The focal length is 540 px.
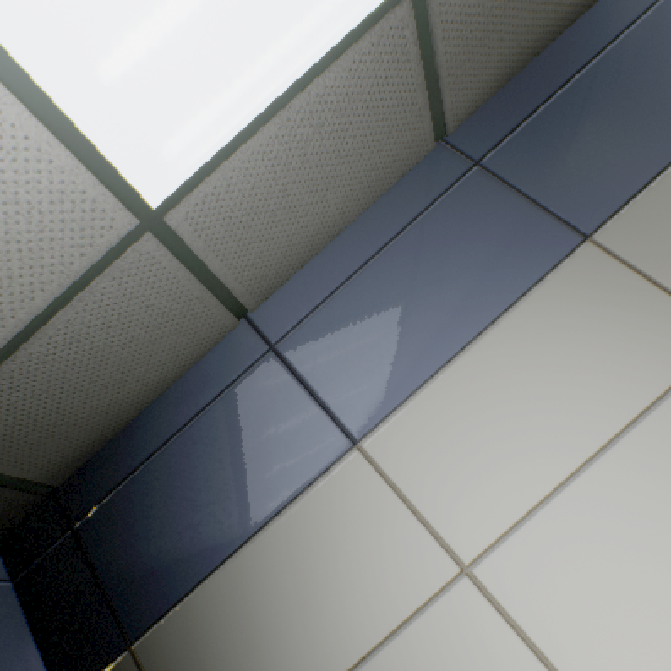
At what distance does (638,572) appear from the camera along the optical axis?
136 cm

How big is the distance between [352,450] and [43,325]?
3.29 feet

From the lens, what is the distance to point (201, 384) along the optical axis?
2.01m

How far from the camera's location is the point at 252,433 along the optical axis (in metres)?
1.86

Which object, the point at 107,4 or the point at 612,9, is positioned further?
the point at 612,9

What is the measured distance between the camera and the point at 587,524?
4.74 ft

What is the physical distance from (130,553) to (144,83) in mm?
1450

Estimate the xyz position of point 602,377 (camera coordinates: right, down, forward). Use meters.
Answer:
(0.78, 0.13, 1.61)

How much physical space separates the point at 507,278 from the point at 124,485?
60.6 inches

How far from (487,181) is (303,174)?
0.68 meters

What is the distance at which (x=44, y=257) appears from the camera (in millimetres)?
1424

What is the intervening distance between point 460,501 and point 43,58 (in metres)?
1.49

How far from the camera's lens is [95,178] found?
139 centimetres

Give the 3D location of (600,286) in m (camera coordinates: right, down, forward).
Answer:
(0.82, -0.14, 1.73)

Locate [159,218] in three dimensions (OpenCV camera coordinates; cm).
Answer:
(-51, -33, 159)

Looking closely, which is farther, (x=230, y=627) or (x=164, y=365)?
(x=164, y=365)

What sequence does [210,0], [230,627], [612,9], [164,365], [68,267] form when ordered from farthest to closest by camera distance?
[612,9], [164,365], [230,627], [68,267], [210,0]

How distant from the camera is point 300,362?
1.93 m

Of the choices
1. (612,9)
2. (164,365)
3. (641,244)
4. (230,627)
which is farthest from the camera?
(612,9)

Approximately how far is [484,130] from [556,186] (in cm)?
38

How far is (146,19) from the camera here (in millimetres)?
1252

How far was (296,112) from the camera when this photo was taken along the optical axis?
5.43 ft
